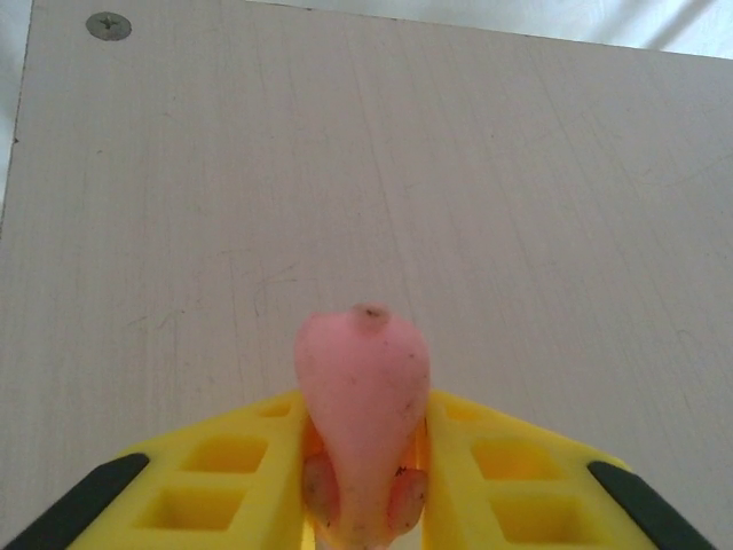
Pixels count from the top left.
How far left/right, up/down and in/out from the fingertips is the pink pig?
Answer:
1 mm to the left; 26 mm up; 14 mm back
